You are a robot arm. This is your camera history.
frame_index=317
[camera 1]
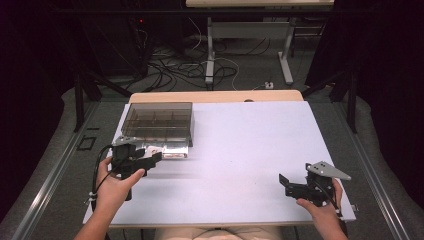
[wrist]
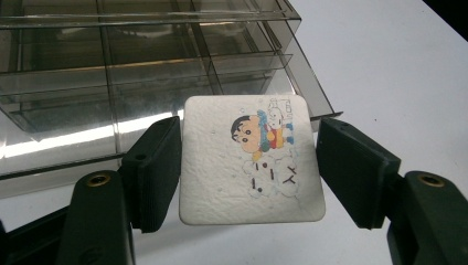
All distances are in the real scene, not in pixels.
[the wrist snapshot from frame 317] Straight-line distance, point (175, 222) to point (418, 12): 61.4cm.
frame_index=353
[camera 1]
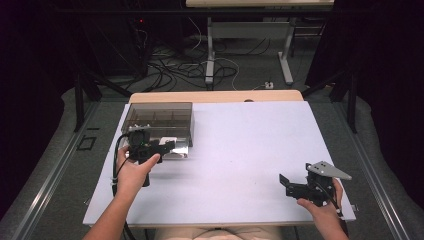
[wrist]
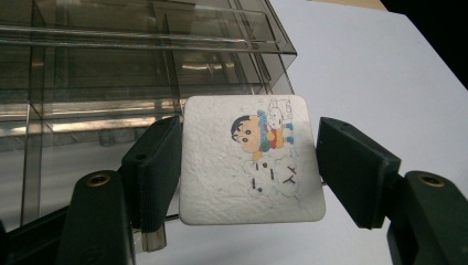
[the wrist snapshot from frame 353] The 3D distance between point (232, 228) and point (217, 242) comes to 1.6cm.
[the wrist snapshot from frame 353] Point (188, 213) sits 8.7cm from the camera.
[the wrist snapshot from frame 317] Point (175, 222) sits 19.4cm from the camera.
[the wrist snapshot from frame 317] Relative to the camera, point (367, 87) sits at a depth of 33.4cm.
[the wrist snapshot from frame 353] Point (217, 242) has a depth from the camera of 19.1cm.
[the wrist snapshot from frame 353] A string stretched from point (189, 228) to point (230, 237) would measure 3.5cm.
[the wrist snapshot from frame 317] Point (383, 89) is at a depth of 34.1cm.
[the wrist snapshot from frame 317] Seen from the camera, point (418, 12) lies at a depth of 49.3cm.
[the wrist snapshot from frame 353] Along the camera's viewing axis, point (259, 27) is 18.4cm out.
